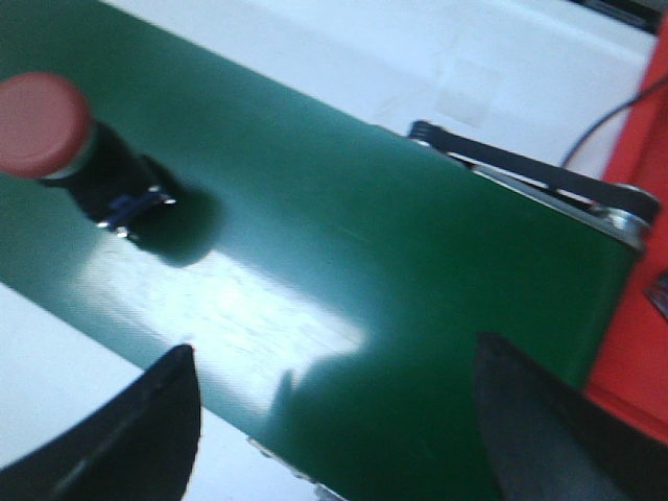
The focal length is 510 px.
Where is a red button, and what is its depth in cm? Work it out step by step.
Position in the image: (45, 115)
Edges: (45, 73), (45, 175)
Apparent size = 175 - 73 = 102 px
Real size ≈ 2.9 cm
Depth = focal length · real size / apparent size = 510 · 2.9 / 102 = 14.5 cm
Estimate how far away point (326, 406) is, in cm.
21.2
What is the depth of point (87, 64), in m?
0.255
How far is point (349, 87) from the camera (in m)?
0.324
